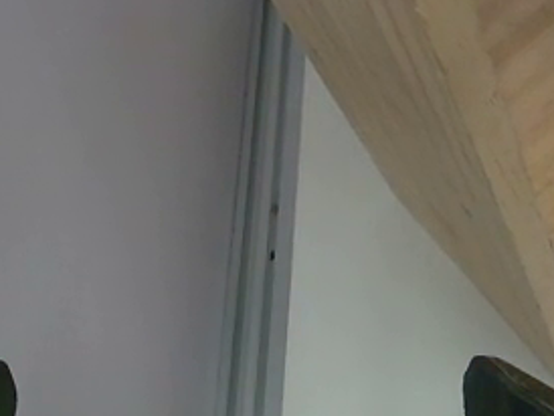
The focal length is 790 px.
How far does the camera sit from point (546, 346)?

about 43.3 centimeters

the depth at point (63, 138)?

about 51.3 centimeters

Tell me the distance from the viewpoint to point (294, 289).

about 61.0 centimeters

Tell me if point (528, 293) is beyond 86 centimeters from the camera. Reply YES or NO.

NO

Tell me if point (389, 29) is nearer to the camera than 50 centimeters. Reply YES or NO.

YES

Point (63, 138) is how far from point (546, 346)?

about 32.0 centimeters

